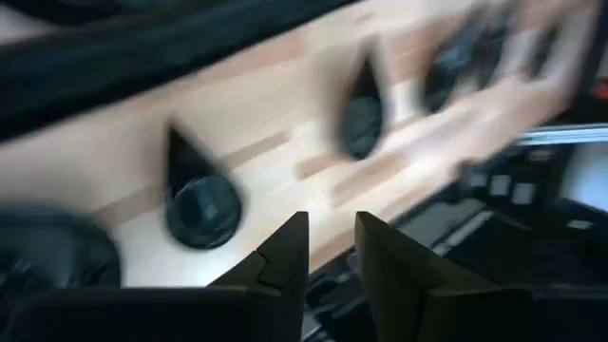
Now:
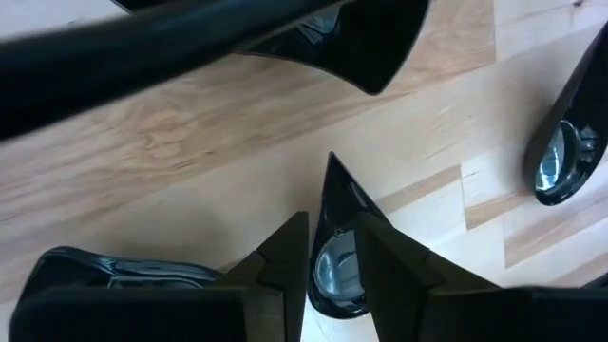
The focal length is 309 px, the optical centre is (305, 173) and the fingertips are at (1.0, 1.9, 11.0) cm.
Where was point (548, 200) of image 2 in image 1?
[361, 155]
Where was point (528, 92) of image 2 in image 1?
[334, 78]
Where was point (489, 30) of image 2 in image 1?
[300, 32]
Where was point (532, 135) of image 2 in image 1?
[342, 109]
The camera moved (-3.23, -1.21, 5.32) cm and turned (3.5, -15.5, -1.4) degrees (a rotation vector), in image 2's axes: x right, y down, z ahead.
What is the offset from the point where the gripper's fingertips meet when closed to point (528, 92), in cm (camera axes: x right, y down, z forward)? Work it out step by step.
Match in image 1: (334, 78)
Lens distortion: small
Without the rotation = (334, 78) rotated by (-3.5, 15.5, 1.4) degrees = (424, 95)
Parallax in x = 424 − 528 = -104 px
Pixels from centre = 424 − 305 = 119 px
Depth = (focal length × move right − pixels from centre × move ahead) ÷ parallax = (309 × (-3.23) − 119 × 5.32) ÷ (-104) = (-998.07 − 633.08) ÷ (-104) = -1631.15 ÷ (-104) = 15.7 cm
Right of the camera ≈ 11.5 cm
Down from the camera ≈ -4.2 cm
From the fingertips = (right, down, depth) − fingertips = (11.5, -4.2, 15.7) − (1.0, 1.9, 11.0) = (10.5, -6.1, 4.7) cm
Between the fingers? no
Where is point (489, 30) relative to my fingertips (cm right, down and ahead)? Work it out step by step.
Match in image 1: (300, 32)
Lens distortion: small
Without the rotation = (300, 32) rotated by (-3.5, 15.5, 1.4) degrees = (388, 51)
Parallax in x = 388 − 489 = -101 px
Pixels from centre = 388 − 305 = 83 px
Depth = (focal length × move right − pixels from centre × move ahead) ÷ parallax = (309 × (-3.23) − 83 × 5.32) ÷ (-101) = (-998.07 − 441.56) ÷ (-101) = -1439.63 ÷ (-101) = 14.3 cm
Right of the camera = (x − centre x) × depth ÷ focal length = (489 − 305) × 14.3 ÷ 309 = 8.5 cm
Down from the camera = (y − centre y) × depth ÷ focal length = (30 − 173) × 14.3 ÷ 309 = -6.6 cm
From the fingertips = (right, down, depth) − fingertips = (8.5, -6.6, 14.3) − (1.0, 1.9, 11.0) = (7.5, -8.5, 3.3) cm
Between the fingers? no
